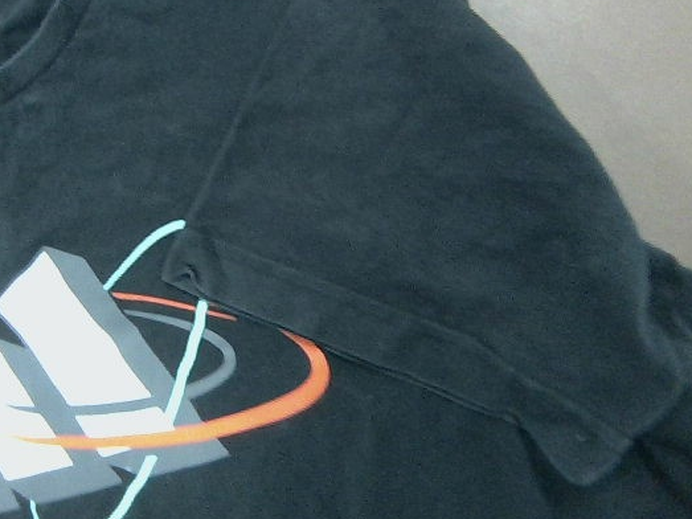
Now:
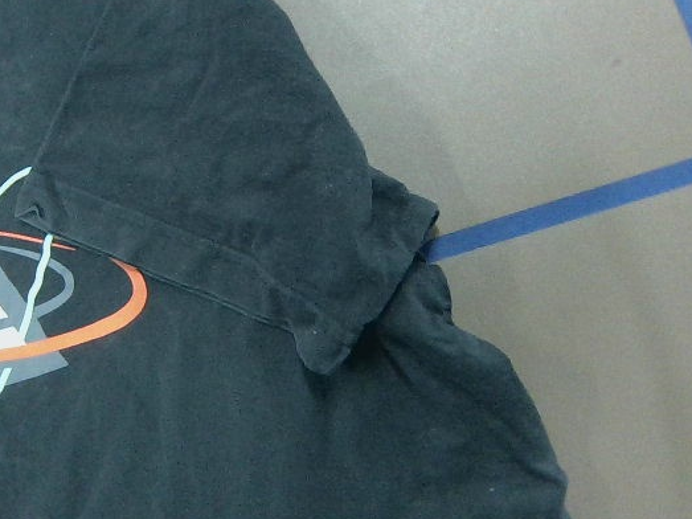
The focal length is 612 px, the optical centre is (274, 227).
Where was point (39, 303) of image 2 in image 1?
[191, 381]
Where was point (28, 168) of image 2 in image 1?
[177, 223]
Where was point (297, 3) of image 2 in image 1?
[507, 38]
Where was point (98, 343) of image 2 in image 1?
[267, 430]
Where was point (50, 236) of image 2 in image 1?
[205, 302]
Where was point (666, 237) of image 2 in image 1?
out of view
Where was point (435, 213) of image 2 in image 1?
out of view
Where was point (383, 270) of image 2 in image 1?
[675, 366]
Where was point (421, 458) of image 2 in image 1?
out of view
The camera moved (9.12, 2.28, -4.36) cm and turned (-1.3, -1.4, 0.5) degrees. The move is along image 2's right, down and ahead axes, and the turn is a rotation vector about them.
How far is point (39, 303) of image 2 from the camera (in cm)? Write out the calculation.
Match in image 1: (191, 381)
Lens distortion: small
Corrected for the turn = (191, 381) rotated by (1.3, 1.4, -0.5) degrees = (208, 367)
Shift in x = 208 - 39 = 169 px
Pixels from centre = 208 - 274 = -66 px
Depth = (focal length * move right - pixels from centre * move ahead) / shift = (612 * 9.12 - (-66) * (-4.36)) / 169 = (5581.44 - 287.76) / 169 = 5293.68 / 169 = 31.3 cm
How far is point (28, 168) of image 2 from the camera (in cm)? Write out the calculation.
Match in image 1: (177, 223)
Lens distortion: small
Corrected for the turn = (177, 223) rotated by (1.3, 1.4, -0.5) degrees = (192, 210)
Shift in x = 192 - 28 = 164 px
Pixels from centre = 192 - 274 = -82 px
Depth = (focal length * move right - pixels from centre * move ahead) / shift = (612 * 9.12 - (-82) * (-4.36)) / 164 = (5581.44 - 357.52) / 164 = 5223.92 / 164 = 31.9 cm
